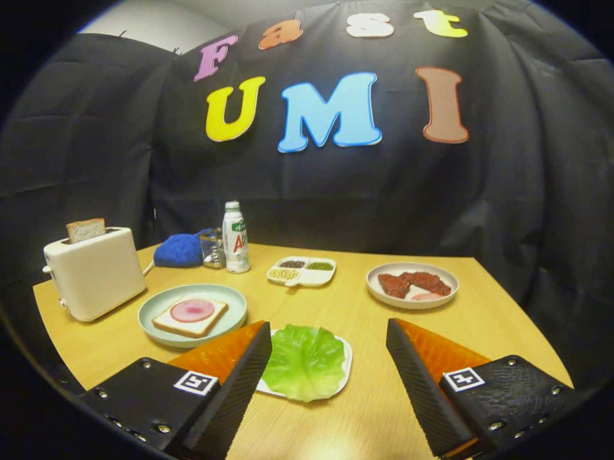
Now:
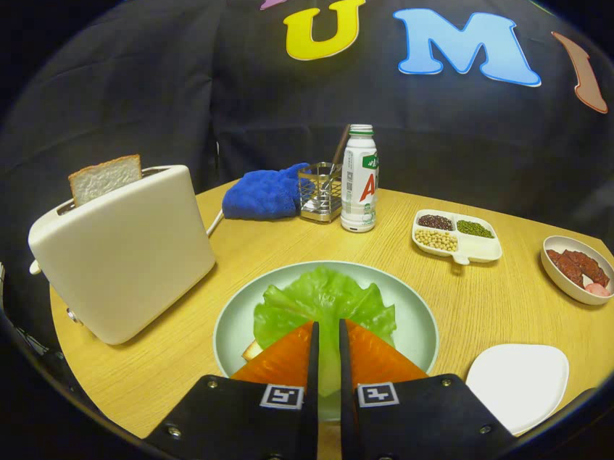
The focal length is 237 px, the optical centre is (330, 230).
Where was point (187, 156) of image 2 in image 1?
[131, 217]
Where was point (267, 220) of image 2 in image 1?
[181, 267]
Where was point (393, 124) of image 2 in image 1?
[272, 196]
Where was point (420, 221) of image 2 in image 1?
[280, 264]
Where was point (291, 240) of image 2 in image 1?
[193, 278]
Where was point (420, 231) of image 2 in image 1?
[274, 270]
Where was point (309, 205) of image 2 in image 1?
[209, 257]
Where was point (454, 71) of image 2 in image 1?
[315, 145]
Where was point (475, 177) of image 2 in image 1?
[336, 228]
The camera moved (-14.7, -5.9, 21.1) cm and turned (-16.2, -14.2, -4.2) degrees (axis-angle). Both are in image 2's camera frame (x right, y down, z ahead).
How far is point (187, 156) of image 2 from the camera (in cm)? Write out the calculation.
In image 1: (131, 217)
Lens distortion: too large to triangulate
Depth ≈ 87.0 cm
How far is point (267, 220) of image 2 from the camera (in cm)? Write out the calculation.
In image 1: (181, 267)
Lens distortion: too large to triangulate
Depth ≈ 45.5 cm
